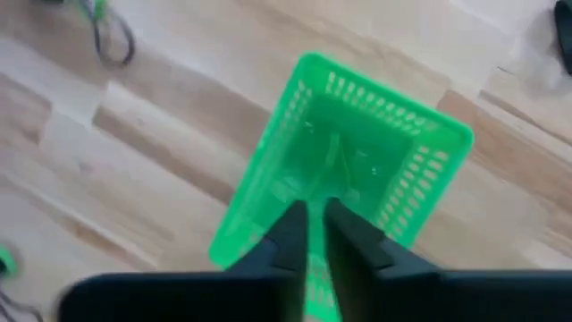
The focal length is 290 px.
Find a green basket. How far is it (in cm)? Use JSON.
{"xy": [357, 152], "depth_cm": 22.8}
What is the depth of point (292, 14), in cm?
22.4
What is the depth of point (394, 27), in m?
0.216
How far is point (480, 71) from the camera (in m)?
0.213
